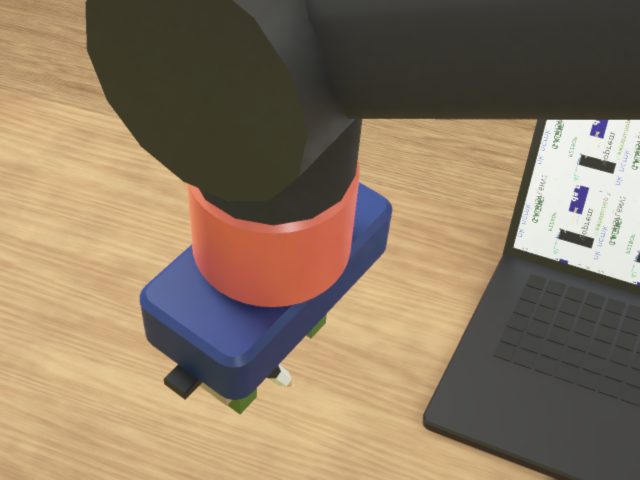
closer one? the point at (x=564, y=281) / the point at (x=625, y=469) the point at (x=625, y=469)
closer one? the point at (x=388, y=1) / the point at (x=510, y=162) the point at (x=388, y=1)
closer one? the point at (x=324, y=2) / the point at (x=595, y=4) the point at (x=595, y=4)
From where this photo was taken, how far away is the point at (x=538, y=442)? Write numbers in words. seven hundred eighty-four millimetres
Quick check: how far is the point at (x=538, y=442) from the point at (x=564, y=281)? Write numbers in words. one hundred eighty-nine millimetres
